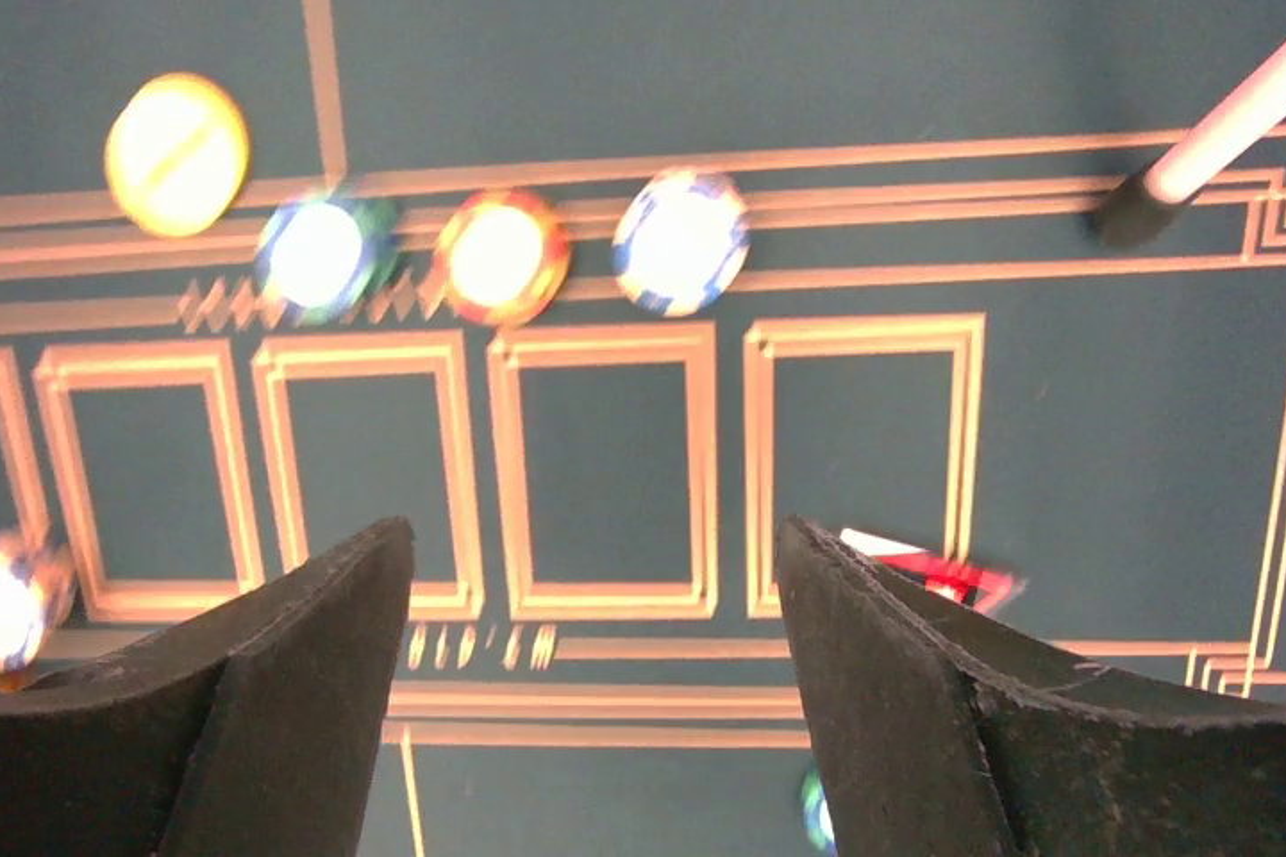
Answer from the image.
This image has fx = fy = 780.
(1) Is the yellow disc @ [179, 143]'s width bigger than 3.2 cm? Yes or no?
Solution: Yes
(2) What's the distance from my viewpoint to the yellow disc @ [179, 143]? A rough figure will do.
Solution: 27 cm
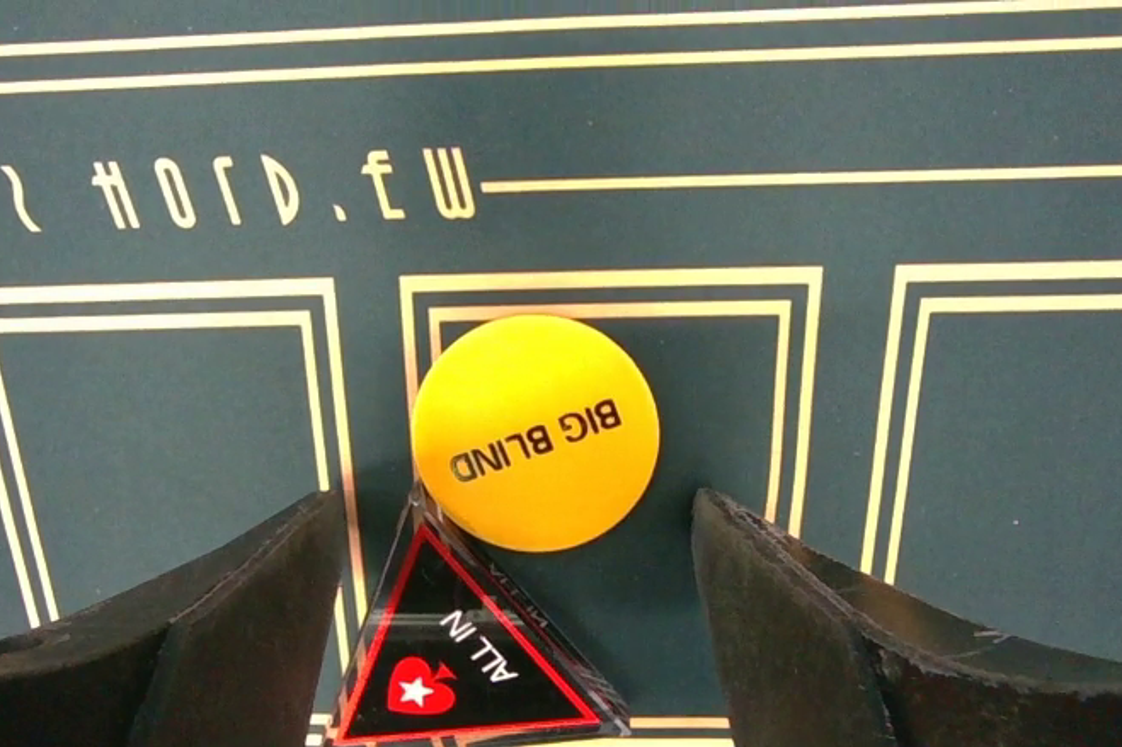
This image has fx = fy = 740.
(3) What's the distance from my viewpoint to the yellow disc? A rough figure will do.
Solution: 14 cm
